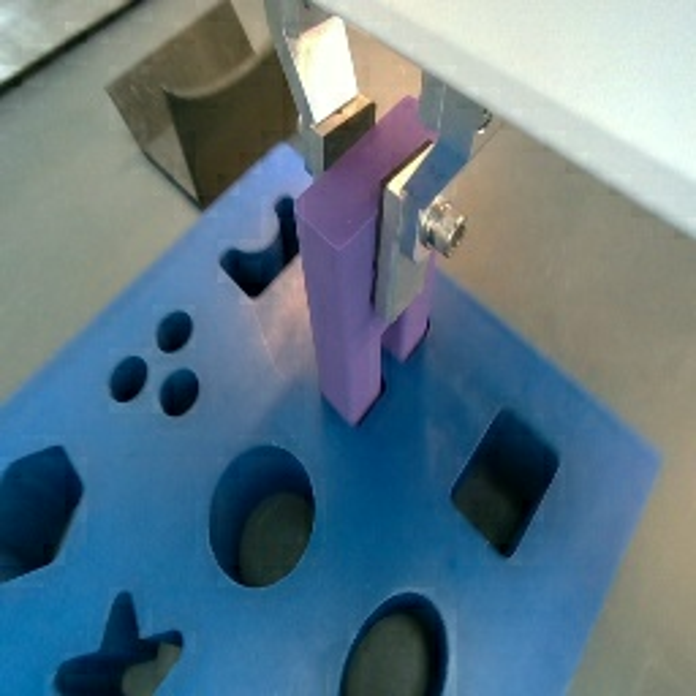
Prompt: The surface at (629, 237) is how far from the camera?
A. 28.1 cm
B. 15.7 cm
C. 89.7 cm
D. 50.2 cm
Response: A

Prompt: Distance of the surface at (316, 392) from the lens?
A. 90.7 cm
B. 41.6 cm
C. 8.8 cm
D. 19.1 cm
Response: D

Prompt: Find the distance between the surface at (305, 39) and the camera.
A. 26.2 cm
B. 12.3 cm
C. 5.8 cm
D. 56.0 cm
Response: B

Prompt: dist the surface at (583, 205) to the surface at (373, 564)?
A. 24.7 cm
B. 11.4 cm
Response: A

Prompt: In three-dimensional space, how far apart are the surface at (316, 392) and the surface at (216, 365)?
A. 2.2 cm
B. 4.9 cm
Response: B

